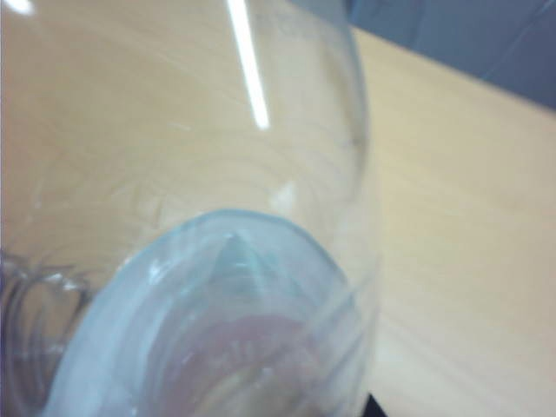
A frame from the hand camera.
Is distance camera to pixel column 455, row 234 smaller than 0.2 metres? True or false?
false
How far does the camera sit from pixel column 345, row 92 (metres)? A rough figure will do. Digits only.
0.39
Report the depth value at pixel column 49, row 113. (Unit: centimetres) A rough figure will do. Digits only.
30
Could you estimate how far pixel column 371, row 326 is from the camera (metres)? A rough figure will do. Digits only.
0.24
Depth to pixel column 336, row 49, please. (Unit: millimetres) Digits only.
436
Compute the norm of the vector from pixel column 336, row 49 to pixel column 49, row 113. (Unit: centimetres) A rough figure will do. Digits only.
29
